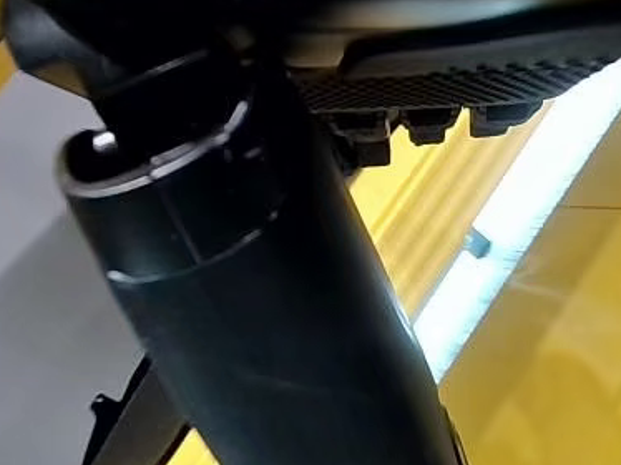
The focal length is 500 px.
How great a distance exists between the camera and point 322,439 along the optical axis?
0.219ft

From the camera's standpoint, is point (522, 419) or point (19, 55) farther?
point (522, 419)

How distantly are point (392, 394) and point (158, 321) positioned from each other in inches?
1.25

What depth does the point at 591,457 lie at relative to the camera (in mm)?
471

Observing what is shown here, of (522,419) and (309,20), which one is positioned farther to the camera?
(522,419)

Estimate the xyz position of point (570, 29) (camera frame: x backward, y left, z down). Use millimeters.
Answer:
(-48, -26, -20)

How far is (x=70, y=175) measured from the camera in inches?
2.26

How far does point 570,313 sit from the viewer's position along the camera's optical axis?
23.86 inches

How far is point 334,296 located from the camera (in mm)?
62

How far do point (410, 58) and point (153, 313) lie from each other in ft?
0.133

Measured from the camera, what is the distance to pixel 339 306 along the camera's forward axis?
0.204ft

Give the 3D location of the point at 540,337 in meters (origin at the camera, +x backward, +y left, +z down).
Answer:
(-0.625, -0.298, 0.136)

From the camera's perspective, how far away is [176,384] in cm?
6.5

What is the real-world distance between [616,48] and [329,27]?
0.030 metres

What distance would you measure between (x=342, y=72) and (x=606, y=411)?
0.559 meters

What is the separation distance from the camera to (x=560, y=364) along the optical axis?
0.570 metres

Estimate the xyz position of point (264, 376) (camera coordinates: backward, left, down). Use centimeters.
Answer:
(-6.2, 0.5, 1.7)

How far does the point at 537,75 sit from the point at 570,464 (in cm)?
55.1

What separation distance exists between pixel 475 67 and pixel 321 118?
0.034 metres

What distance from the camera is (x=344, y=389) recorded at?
6.5cm

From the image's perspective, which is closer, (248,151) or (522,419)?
(248,151)
